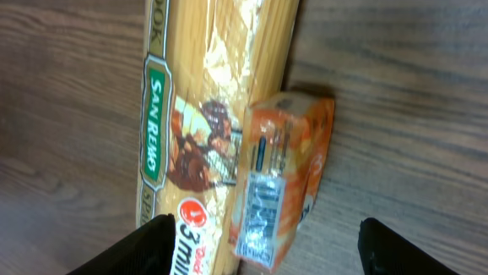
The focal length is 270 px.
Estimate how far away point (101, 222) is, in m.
0.261
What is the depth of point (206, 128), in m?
0.140
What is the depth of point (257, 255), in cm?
11.9
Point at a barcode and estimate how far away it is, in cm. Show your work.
Pixel: (257, 242)
Endpoints: (244, 217), (278, 223)
Size in pixels = sqrt((278 - 244)^2 + (223 - 217)^2) = 35 px
Real size ≈ 1.5 cm
Distance = focal length * real size / size in pixels = 270 * 1.5 / 35 = 11.6 cm
